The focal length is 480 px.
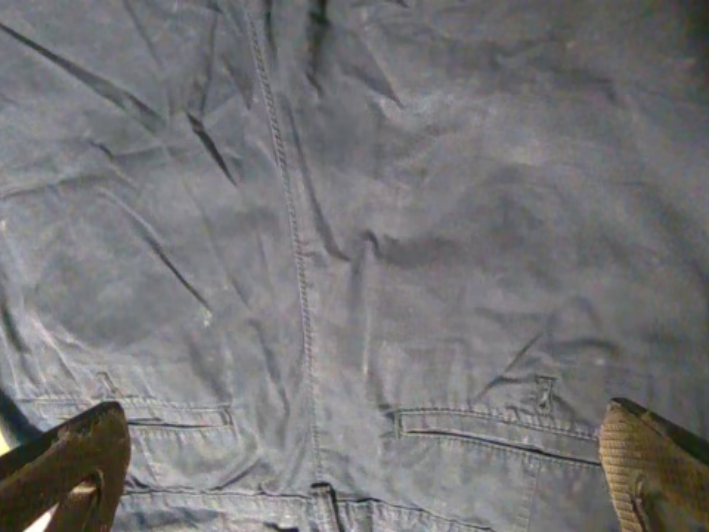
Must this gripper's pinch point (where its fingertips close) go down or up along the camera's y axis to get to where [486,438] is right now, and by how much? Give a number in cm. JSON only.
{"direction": "down", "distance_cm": 5.6}

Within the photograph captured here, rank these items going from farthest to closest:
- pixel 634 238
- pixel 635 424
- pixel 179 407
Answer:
pixel 179 407, pixel 634 238, pixel 635 424

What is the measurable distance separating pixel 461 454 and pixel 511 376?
55mm

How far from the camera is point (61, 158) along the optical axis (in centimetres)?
26.4

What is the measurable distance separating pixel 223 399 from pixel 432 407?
4.83 inches

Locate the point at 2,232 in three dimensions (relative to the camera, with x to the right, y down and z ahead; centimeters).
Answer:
(-21.2, -2.0, 28.8)

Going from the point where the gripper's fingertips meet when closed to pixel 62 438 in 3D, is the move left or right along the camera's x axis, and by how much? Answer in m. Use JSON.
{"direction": "left", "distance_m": 0.048}

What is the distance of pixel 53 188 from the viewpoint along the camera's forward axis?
0.270m

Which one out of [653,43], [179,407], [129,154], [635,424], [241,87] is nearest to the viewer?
[635,424]

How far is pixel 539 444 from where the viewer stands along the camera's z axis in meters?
0.245

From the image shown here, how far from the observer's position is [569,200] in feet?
0.685

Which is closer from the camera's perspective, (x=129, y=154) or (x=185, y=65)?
(x=185, y=65)

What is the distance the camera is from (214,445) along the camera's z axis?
0.974ft

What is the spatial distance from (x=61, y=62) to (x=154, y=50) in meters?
0.055

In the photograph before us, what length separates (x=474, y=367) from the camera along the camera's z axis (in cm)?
24.2

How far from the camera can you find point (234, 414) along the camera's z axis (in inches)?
11.27

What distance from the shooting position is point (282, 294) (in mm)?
256

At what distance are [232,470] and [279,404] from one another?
0.063m

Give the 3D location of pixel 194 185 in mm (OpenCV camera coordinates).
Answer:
(-83, -42, 250)

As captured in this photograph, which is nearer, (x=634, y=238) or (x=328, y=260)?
(x=634, y=238)

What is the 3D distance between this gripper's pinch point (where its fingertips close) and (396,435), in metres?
0.180

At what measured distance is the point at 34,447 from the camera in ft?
0.243

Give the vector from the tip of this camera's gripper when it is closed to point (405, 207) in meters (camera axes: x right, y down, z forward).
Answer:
(0.023, -0.062, 0.132)

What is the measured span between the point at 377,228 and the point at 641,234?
117 mm

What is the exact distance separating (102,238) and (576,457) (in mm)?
282

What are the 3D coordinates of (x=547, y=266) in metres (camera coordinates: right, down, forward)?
(0.089, 0.000, 0.219)

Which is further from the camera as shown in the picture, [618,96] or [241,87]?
[241,87]
